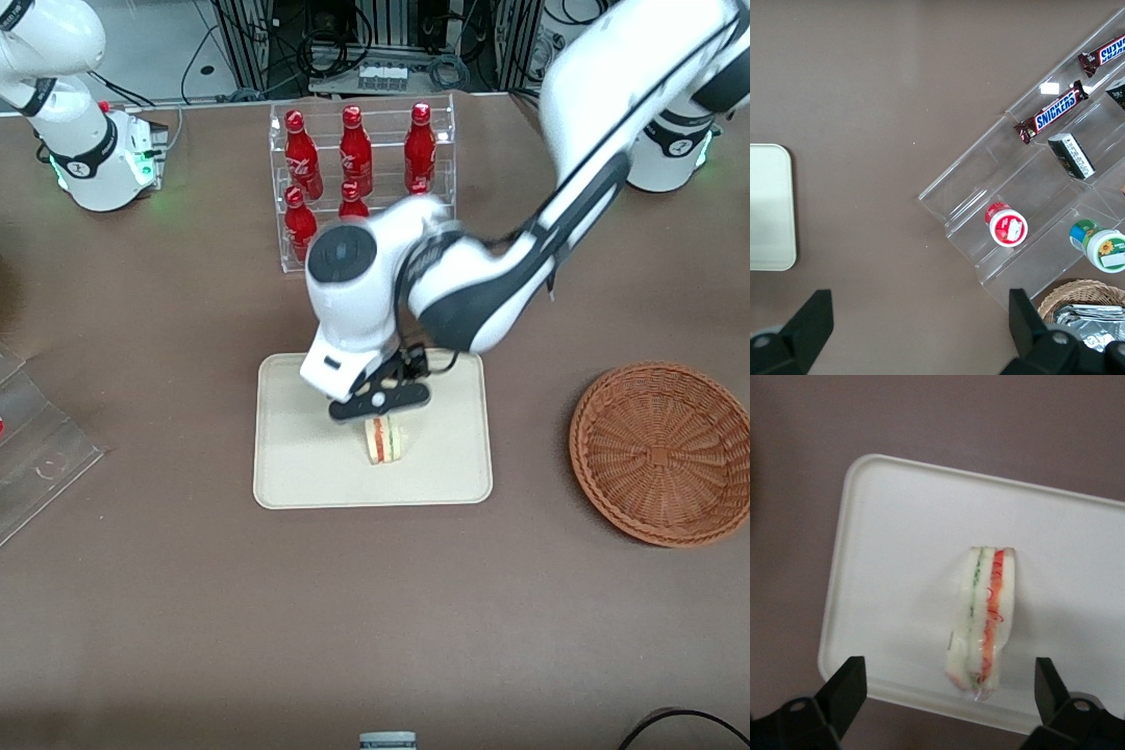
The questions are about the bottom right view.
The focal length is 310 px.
camera depth of the tray seen at [1090, 560] (centimetres): 32.3
the tray seen at [1090, 560] left or right of hand: right
required vertical TCP shift to the tray seen at [1090, 560], wrist frame (centimetres; use signs: + is down): -3.0
